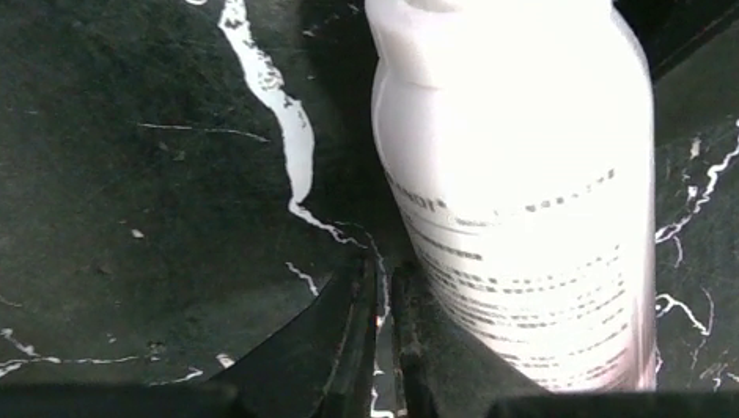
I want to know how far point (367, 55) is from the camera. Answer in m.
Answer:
0.127m from the camera.
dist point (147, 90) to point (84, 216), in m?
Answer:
Somewhere around 0.029m.
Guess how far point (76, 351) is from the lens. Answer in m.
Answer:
The camera is 0.147m from point (76, 351).
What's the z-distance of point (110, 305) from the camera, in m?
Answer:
0.143m or so.
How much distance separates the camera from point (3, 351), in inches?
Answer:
The depth is 5.6in.
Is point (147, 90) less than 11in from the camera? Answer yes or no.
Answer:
Yes
